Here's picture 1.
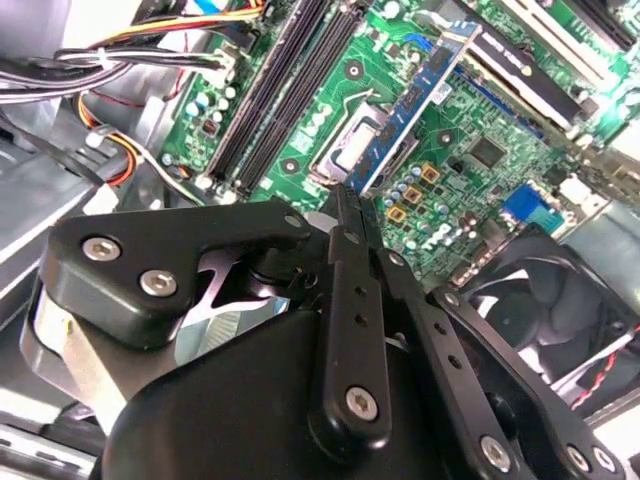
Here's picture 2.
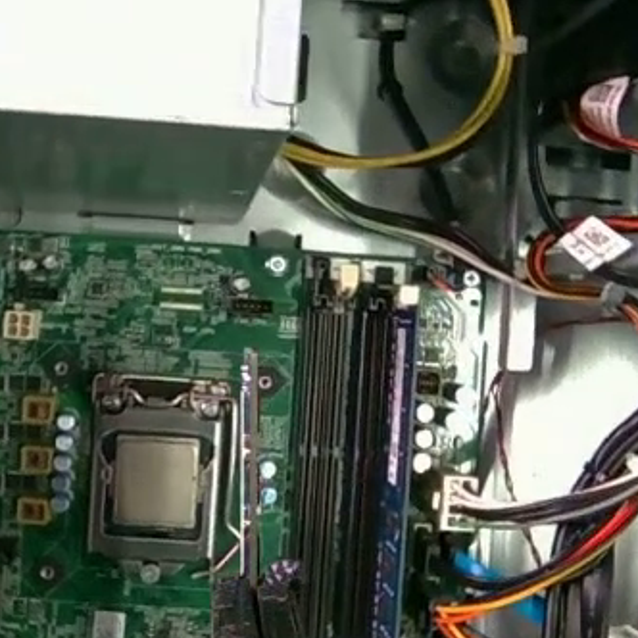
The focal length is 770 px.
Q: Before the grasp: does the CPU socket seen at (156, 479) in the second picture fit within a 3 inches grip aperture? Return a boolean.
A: True
